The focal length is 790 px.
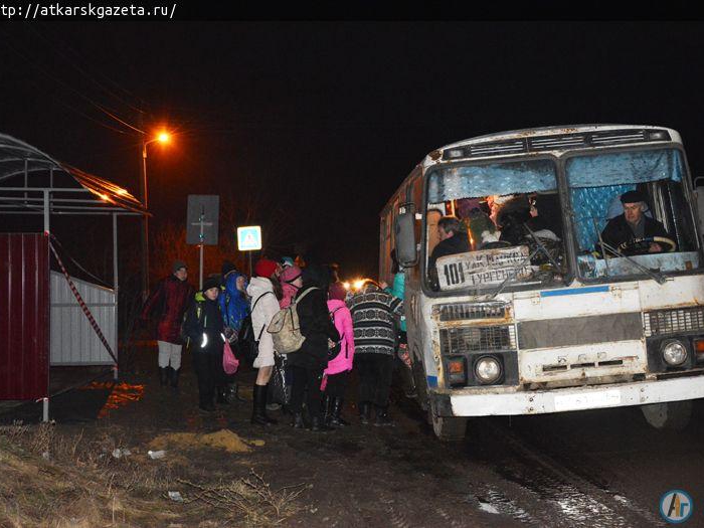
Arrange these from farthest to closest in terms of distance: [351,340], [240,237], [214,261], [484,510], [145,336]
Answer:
[214,261], [145,336], [240,237], [351,340], [484,510]

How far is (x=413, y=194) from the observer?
8027 mm

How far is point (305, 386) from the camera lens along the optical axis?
8.72m

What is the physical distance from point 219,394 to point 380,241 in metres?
5.44

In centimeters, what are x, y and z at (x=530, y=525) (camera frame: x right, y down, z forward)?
(116, 169, 512)

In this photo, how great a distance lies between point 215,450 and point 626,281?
13.3 ft

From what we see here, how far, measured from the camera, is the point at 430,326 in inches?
266

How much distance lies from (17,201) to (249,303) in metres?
3.30

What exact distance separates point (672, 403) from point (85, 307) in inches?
285

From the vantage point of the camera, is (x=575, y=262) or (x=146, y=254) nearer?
(x=575, y=262)

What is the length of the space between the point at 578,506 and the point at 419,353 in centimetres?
237

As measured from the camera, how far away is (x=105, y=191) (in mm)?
9560

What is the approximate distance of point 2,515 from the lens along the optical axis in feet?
15.5

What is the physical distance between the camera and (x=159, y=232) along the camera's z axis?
35.9m

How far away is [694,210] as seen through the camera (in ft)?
22.8

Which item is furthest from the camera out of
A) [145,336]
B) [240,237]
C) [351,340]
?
[145,336]

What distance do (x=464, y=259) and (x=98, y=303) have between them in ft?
21.6

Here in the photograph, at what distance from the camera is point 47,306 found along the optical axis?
8.80 m

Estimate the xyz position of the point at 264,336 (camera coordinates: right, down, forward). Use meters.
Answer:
(-0.96, 0.79, 8.65)

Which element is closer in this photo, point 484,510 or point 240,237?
point 484,510

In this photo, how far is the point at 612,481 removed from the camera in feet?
19.6

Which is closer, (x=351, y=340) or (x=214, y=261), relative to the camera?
(x=351, y=340)

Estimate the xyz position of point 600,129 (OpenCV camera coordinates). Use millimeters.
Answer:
(2224, -1204, 7046)
